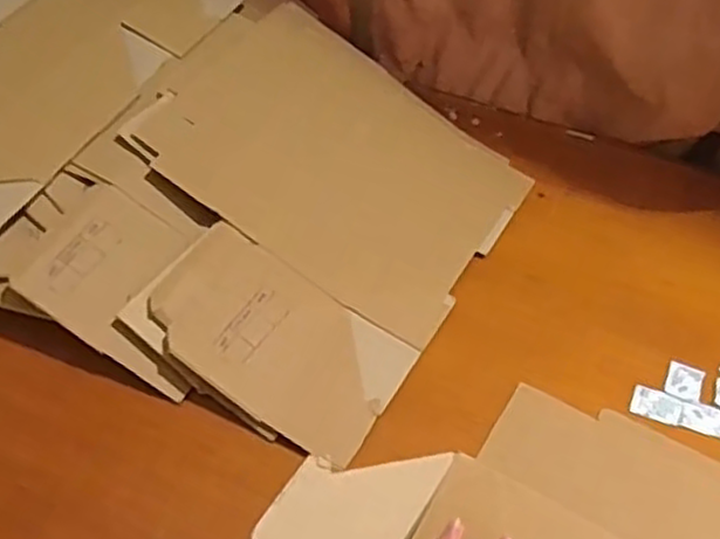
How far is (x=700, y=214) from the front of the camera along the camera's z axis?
858mm

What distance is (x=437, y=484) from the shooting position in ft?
1.77

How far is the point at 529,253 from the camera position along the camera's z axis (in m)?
0.81

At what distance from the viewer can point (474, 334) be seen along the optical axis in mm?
735

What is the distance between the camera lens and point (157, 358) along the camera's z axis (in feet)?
2.27

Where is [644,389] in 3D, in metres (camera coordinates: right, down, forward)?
(0.246, 0.104, 0.699)

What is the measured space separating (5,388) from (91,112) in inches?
12.88

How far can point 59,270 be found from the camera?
70.5 cm

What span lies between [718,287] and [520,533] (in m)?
0.38

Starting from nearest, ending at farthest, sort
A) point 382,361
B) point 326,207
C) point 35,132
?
point 382,361, point 326,207, point 35,132

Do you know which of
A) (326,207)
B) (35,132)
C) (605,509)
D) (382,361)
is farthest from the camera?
(35,132)

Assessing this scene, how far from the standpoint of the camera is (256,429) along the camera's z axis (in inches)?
26.18

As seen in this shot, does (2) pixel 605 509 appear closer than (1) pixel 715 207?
Yes

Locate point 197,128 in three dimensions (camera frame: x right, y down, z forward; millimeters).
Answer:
(-161, -140, 788)

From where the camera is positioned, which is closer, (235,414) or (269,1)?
(235,414)

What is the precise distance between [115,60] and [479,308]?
474mm

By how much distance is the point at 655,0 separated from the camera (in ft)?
2.53

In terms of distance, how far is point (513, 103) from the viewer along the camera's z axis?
995 millimetres

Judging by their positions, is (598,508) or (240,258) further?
(240,258)

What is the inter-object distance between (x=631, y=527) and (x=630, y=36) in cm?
48.3

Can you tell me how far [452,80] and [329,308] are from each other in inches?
16.34

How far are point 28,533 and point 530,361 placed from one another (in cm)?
43.4

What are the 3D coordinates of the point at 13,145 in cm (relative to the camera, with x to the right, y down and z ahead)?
(-37.1, -13.3, 85.4)
